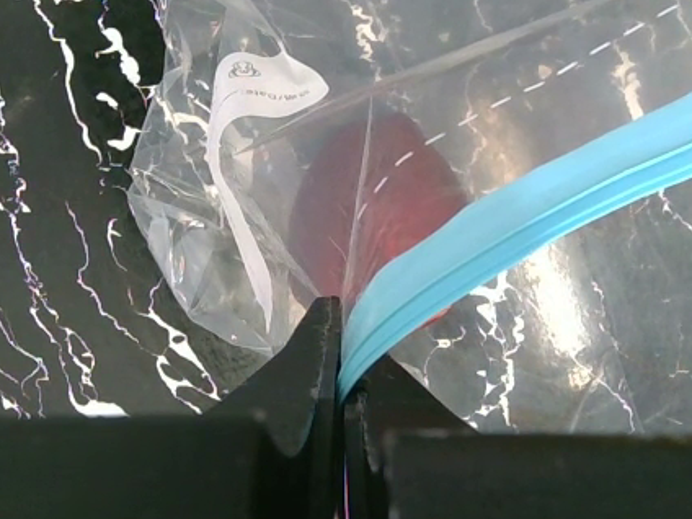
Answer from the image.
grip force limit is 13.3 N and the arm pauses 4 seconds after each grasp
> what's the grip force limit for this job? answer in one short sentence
the grip force limit is 13.3 N.
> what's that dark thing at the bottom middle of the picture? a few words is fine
the gripper's black fingers
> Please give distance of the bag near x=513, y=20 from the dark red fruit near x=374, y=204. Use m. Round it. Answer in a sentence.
The dark red fruit near x=374, y=204 lies at a distance from the bag near x=513, y=20 of about 0.11 m.
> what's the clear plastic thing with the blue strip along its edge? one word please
bag
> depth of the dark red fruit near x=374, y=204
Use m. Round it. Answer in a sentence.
From the lens, the dark red fruit near x=374, y=204 is about 0.29 m away.
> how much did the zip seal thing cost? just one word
unknown
